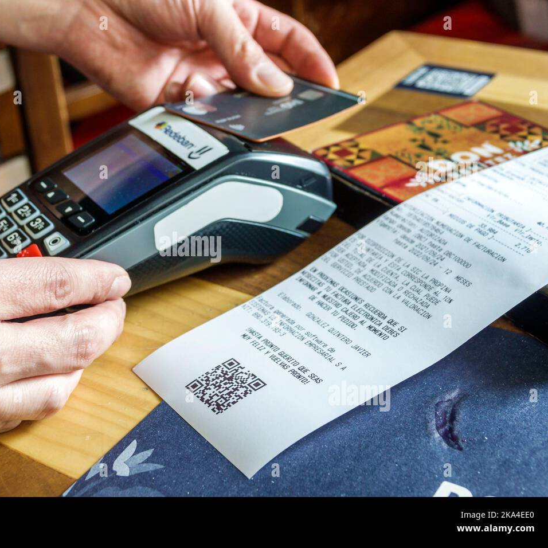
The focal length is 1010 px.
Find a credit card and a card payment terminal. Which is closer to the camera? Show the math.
Credit card: pixel (266, 109), depth ≈ 44.4 cm
Card payment terminal: pixel (157, 202), depth ≈ 39.0 cm
Depths: 39.0 < 44.4
Answer: card payment terminal
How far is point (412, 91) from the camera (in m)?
0.54
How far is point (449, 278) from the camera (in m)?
0.39
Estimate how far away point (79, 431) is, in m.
0.35
